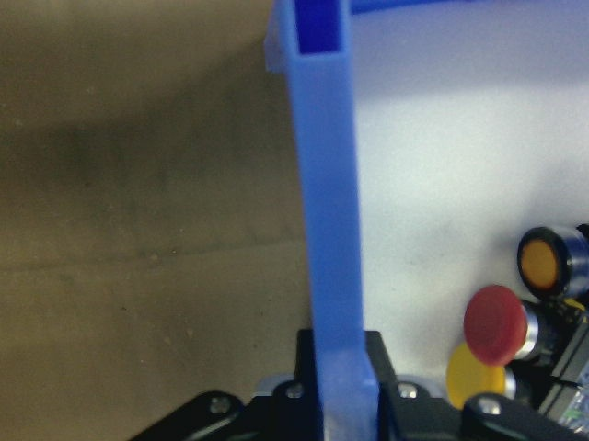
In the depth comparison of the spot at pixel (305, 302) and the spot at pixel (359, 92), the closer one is the spot at pixel (359, 92).
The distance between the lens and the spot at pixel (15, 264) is 22.5 centimetres.
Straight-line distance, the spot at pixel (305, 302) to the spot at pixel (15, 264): 15.7 centimetres.
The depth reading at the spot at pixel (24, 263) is 22.5 centimetres.
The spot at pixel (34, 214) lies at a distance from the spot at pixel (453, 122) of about 22.1 centimetres.
